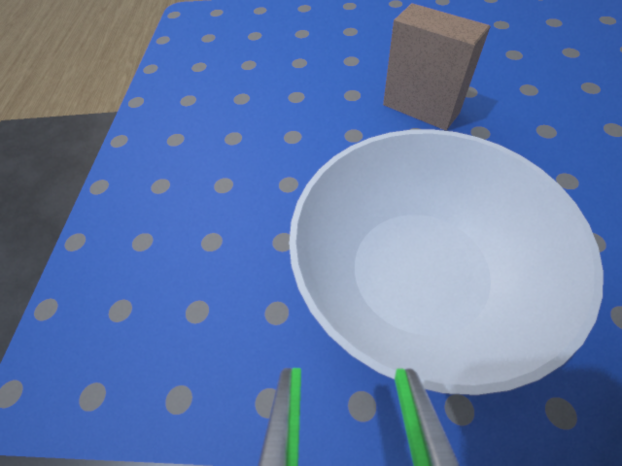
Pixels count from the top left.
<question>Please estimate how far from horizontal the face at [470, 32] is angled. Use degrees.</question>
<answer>0°.</answer>
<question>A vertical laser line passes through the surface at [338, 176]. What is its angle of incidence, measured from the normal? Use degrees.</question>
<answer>66°.</answer>
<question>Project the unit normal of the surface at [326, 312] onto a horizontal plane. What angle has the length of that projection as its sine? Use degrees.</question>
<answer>65°.</answer>
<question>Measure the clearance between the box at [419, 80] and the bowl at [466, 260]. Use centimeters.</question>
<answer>4.5 centimeters.</answer>
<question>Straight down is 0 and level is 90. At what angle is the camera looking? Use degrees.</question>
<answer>32°.</answer>
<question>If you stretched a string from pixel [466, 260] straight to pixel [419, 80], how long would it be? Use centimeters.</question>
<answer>11.8 centimeters.</answer>
